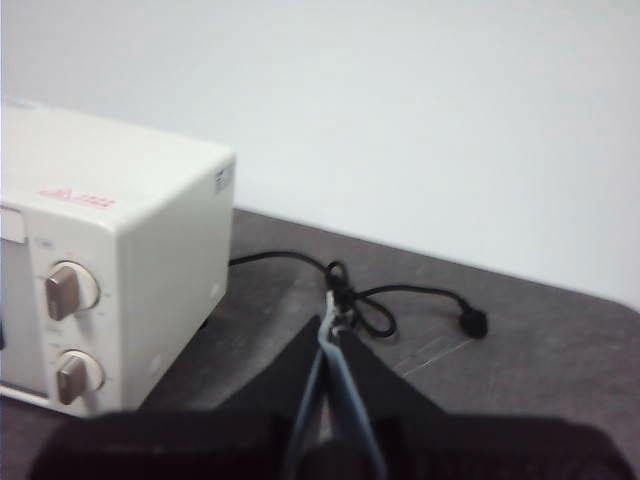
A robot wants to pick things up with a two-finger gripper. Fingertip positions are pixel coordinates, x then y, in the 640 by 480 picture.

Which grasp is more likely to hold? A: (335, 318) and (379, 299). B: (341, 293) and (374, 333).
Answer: A

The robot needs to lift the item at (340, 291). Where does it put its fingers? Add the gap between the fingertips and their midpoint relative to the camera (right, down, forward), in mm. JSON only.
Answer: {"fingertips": [[335, 317], [377, 299]], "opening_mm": 80, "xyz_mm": [38, 90, 585]}

